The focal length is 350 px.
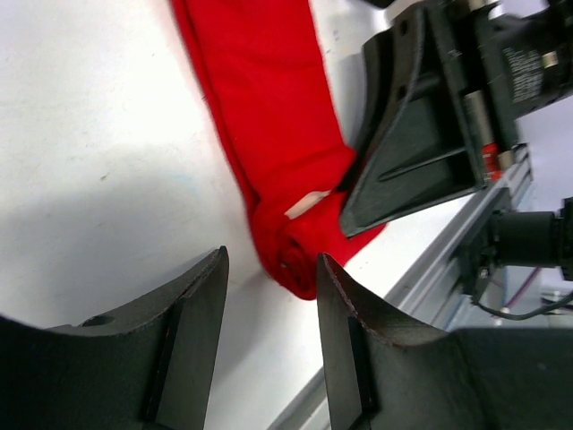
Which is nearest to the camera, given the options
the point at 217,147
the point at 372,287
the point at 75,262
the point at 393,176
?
the point at 75,262

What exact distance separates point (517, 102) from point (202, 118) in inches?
6.83

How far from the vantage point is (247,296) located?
0.167 meters

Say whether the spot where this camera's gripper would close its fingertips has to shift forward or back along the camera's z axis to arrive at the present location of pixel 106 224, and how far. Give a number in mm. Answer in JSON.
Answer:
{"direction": "back", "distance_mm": 26}

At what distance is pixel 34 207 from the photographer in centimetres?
10.8

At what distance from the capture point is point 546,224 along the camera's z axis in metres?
0.359

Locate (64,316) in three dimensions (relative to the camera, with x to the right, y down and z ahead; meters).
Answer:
(-0.072, 0.032, 0.113)

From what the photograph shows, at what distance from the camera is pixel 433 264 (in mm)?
315

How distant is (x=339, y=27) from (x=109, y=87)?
16.0cm

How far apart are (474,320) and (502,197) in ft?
0.575

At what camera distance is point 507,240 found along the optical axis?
380mm

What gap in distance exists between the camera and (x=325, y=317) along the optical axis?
0.379ft

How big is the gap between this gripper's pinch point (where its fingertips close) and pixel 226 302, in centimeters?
3.1

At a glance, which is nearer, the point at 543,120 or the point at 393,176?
the point at 393,176

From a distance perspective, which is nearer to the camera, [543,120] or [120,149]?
[120,149]

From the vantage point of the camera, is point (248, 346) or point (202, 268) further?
point (248, 346)

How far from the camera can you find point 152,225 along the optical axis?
13.5 cm

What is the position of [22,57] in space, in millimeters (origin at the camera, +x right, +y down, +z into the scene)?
(-81, -49, 107)

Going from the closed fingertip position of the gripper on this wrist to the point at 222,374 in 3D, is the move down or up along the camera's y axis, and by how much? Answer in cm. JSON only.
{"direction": "down", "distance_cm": 5.3}

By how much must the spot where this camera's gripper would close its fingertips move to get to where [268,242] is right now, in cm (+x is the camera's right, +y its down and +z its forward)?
(-0.2, -0.6, 1.6)

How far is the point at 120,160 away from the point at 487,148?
0.585 ft

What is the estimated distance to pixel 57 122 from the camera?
0.371ft

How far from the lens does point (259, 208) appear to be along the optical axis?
16.4 centimetres

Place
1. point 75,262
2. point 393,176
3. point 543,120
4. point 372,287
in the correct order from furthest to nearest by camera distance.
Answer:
point 543,120
point 372,287
point 393,176
point 75,262

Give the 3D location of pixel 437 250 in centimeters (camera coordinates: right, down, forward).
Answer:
(14.2, 3.1, 32.5)

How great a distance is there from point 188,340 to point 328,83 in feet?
0.527

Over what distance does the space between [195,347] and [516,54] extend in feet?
0.706
